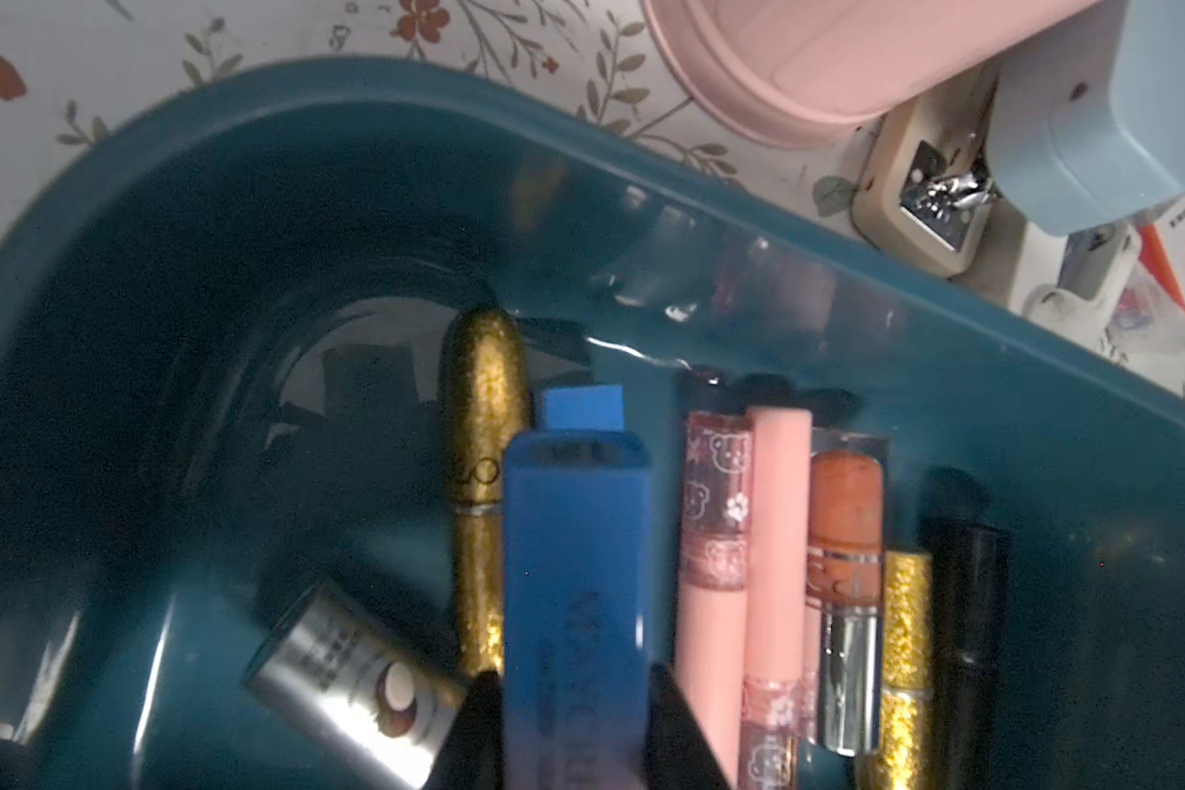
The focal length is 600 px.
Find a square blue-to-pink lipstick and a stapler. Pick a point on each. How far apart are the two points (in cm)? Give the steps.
Square blue-to-pink lipstick: at (575, 543), depth ≈ 7.4 cm
Stapler: at (1081, 130), depth ≈ 13.0 cm
Difference in the image plane ≈ 13.0 cm
Depth difference = 13.0 - 7.4 = 5.6 cm
Distance = √(difference in the image plane² + depth difference²) = √(13.0² + 5.6²) = 14.2 cm
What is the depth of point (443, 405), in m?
0.139
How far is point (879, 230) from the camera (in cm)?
17.7
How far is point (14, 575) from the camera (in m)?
0.078
